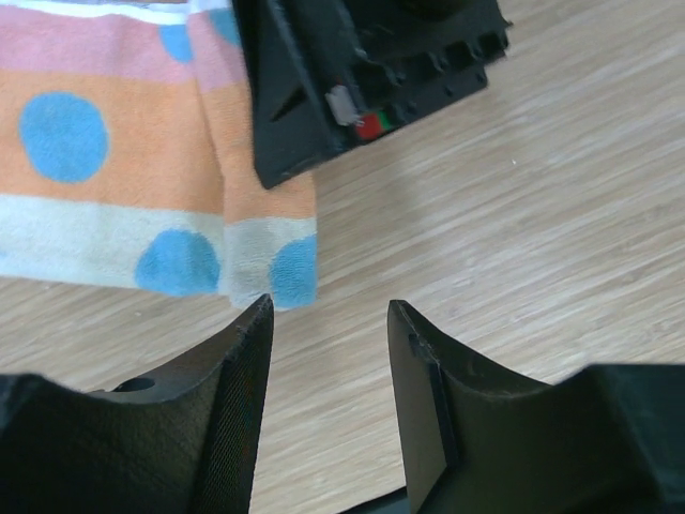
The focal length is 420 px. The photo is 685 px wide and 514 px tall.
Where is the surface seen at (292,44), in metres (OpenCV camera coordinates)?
(-0.014, -0.058, 0.112)

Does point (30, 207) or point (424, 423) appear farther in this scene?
point (30, 207)

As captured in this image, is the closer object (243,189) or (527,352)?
(243,189)

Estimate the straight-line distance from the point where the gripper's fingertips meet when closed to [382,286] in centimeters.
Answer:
8.4

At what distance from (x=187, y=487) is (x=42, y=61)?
0.740 feet

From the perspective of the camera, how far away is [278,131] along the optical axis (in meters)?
0.158

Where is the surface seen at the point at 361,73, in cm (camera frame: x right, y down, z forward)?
(0.4, -4.5, 10.1)

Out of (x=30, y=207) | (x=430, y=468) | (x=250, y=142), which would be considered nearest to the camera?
(x=430, y=468)

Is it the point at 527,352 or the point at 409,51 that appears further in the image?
the point at 527,352

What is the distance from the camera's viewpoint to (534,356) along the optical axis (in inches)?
9.14

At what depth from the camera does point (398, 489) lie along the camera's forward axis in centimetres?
24.4

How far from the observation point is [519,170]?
220 millimetres

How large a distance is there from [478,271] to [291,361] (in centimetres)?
11.5

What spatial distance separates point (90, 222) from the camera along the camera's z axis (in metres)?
0.210

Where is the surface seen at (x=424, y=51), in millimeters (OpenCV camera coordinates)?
(21, -55, 110)

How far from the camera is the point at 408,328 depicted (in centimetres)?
11.4

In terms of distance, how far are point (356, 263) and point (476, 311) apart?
0.071m

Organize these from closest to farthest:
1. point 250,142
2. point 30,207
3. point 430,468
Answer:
1. point 430,468
2. point 250,142
3. point 30,207

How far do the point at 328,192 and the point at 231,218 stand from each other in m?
0.053

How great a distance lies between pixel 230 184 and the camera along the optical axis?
0.198 m

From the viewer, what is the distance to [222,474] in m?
0.082

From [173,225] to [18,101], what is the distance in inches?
3.81

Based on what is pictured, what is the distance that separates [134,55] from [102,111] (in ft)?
0.106

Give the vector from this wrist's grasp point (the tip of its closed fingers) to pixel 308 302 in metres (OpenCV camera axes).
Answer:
(-0.014, 0.004, 0.064)

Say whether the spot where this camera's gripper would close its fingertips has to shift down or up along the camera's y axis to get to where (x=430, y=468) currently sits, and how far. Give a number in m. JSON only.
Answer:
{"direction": "down", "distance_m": 0.026}

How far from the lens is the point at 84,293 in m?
0.234

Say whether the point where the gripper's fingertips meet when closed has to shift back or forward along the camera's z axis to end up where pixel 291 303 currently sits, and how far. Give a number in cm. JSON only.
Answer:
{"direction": "forward", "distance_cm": 6.0}
